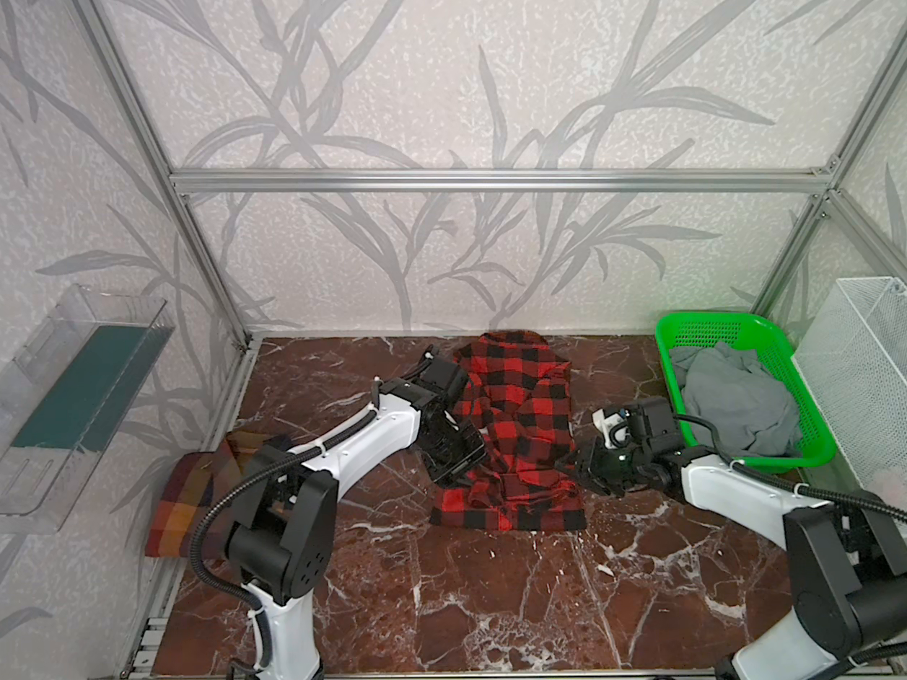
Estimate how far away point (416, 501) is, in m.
0.978
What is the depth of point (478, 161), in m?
0.973
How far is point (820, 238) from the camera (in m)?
1.038
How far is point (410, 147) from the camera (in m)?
0.945
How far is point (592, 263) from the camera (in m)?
1.156
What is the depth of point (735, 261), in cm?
114.6
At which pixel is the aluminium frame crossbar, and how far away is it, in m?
(187, 184), 0.960 m
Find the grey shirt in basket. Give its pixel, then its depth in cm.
(734, 399), 106.4 cm
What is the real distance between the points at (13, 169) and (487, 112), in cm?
67.6
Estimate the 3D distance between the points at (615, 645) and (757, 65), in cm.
94.4
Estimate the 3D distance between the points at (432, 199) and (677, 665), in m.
0.904
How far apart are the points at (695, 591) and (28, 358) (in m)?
1.029
